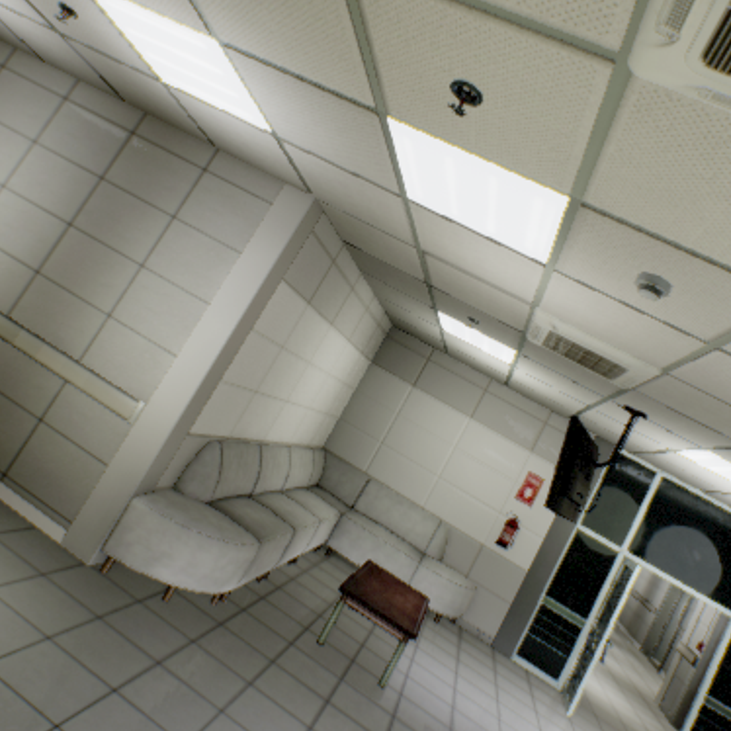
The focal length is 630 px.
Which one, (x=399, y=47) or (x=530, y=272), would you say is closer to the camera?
(x=399, y=47)

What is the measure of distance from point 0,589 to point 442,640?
551cm

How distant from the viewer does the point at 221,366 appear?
515 centimetres

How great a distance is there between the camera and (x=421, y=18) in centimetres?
203

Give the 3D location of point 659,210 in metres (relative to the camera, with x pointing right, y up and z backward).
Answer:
(1.17, 0.62, -2.38)

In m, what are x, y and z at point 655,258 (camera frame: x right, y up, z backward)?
(1.35, 0.50, -2.80)

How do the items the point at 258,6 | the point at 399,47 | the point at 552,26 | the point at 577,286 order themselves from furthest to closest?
the point at 577,286 > the point at 258,6 > the point at 399,47 > the point at 552,26

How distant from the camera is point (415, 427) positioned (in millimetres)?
9699

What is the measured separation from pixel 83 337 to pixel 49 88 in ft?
8.06

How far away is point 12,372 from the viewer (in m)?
5.31

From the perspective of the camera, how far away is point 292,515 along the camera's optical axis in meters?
6.95

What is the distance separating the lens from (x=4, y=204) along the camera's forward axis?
18.3 ft

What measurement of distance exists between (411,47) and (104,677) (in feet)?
12.2

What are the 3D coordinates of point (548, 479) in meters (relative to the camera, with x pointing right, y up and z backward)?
(2.69, -1.62, -9.25)

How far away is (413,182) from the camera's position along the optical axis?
3.54m

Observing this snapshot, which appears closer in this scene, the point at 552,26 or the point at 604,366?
the point at 552,26

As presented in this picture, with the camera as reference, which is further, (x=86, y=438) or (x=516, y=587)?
(x=516, y=587)

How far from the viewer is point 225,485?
5929 mm

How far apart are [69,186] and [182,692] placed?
13.5 feet

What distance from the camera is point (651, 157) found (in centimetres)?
208

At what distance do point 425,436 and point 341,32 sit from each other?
771cm

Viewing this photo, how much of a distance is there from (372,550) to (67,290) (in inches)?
205

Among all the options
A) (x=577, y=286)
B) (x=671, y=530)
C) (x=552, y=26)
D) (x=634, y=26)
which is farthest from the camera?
(x=671, y=530)
